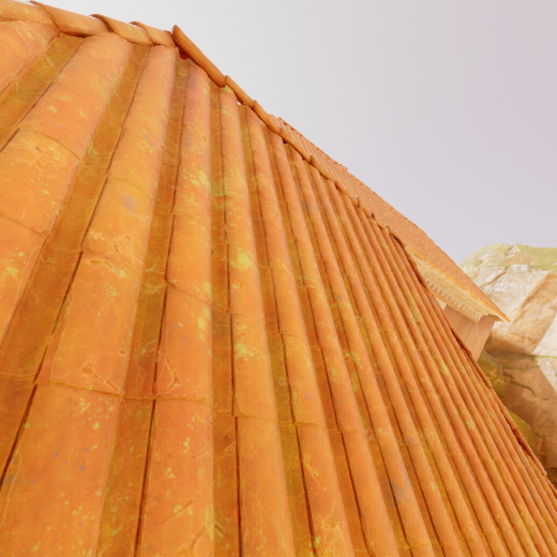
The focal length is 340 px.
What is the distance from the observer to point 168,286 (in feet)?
3.70

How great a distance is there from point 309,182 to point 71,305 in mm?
2373

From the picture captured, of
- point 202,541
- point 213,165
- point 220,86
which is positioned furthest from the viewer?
point 220,86

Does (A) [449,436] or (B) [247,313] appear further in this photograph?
(A) [449,436]

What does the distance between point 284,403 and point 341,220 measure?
2132mm

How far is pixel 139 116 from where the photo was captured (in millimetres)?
1563

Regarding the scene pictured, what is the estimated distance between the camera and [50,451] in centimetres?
66

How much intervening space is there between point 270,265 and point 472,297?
36.6 feet

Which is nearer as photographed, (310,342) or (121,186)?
(121,186)

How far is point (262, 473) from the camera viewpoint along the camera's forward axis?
3.14ft

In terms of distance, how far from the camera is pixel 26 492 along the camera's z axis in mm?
603

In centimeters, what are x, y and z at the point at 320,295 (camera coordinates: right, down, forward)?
(23, 9, 185)

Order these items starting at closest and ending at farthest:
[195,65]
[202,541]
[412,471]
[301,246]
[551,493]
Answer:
[202,541]
[412,471]
[301,246]
[195,65]
[551,493]

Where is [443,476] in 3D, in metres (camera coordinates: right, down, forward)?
(0.85, 1.02, 1.74)

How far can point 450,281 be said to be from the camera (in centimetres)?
1033

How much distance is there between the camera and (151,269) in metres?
1.16

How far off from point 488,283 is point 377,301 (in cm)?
2214

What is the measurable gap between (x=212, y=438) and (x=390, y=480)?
89 centimetres

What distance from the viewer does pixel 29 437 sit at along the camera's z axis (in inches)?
25.8

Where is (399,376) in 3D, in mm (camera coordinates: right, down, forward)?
(744, 603, 2087)

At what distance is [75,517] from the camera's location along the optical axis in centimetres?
63

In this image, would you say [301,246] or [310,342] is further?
[301,246]

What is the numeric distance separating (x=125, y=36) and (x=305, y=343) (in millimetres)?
1911
